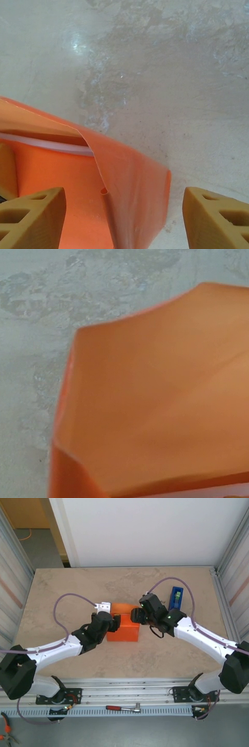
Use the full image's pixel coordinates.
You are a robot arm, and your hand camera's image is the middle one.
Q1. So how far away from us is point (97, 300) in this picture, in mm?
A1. Point (97, 300) sits about 380 millimeters away.

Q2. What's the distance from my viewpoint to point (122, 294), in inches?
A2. I'd say 15.4 inches.

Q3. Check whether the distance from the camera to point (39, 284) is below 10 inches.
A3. nope

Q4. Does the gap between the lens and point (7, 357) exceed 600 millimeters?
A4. nope

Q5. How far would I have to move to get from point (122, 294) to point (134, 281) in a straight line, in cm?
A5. 3.0 centimeters

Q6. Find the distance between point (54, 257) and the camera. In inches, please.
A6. I'd say 16.7 inches.

